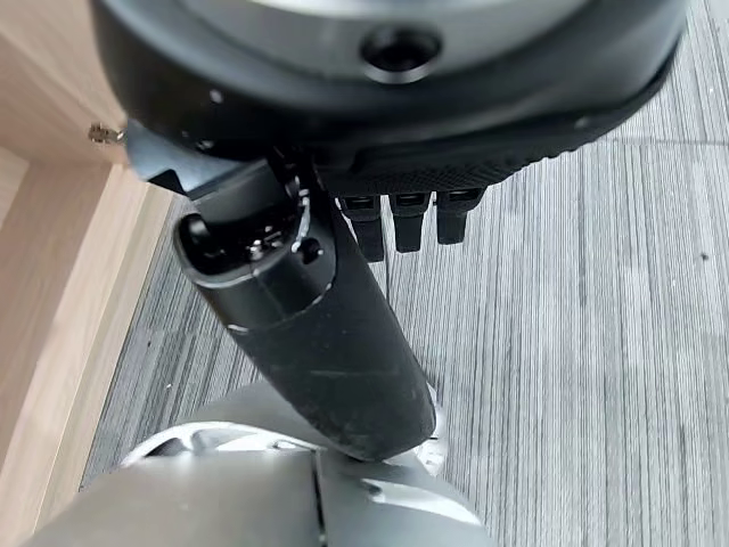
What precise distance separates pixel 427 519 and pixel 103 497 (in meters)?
0.090

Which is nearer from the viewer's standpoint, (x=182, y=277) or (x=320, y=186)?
(x=320, y=186)

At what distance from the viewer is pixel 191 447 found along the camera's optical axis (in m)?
0.129

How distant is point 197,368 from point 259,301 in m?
0.696

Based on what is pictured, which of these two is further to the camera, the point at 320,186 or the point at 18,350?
the point at 18,350

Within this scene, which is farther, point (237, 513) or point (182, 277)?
point (182, 277)

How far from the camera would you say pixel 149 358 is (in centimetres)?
69.3

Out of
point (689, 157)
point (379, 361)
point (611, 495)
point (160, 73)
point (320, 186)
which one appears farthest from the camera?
point (689, 157)

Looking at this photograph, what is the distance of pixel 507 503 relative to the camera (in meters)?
0.525

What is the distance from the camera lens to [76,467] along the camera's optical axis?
0.612m

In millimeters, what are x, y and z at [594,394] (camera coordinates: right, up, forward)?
(368, -176, 549)

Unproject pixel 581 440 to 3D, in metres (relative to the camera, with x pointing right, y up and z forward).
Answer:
(0.339, -0.242, 0.535)

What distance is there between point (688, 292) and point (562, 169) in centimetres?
29.8

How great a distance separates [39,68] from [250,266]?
69.0 cm

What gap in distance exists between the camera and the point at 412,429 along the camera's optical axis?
117mm

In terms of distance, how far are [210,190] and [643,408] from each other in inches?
27.21

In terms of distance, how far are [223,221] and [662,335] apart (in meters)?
0.717

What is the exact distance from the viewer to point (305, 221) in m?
0.064

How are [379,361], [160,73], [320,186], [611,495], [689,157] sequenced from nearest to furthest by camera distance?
[160,73]
[320,186]
[379,361]
[611,495]
[689,157]

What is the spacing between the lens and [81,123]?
0.593m

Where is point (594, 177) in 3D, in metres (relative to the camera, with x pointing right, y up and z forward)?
(0.434, 0.203, 0.649)

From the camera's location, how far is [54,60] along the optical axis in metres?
0.476

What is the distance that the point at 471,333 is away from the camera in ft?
1.998
